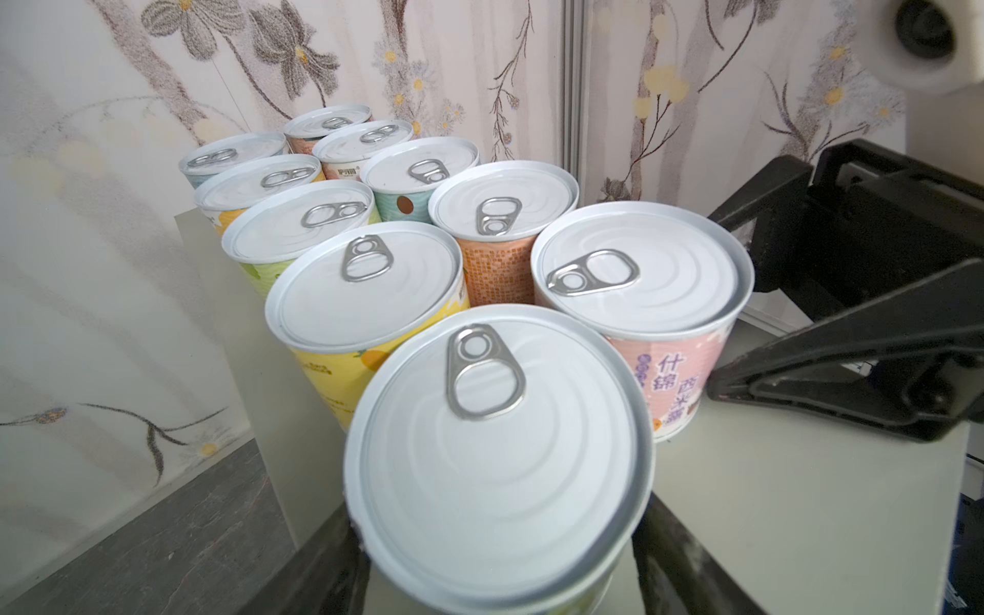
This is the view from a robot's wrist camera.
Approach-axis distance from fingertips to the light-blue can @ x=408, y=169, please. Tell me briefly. 15.9 centimetres or so.
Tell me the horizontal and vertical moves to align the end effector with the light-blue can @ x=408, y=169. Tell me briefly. Just 5.5 centimetres left and 6.2 centimetres up.
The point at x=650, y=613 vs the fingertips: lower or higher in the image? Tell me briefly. In the image, the point at x=650, y=613 appears lower than the fingertips.
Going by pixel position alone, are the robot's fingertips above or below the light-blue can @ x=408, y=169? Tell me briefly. The robot's fingertips appear below the light-blue can @ x=408, y=169 in the photo.
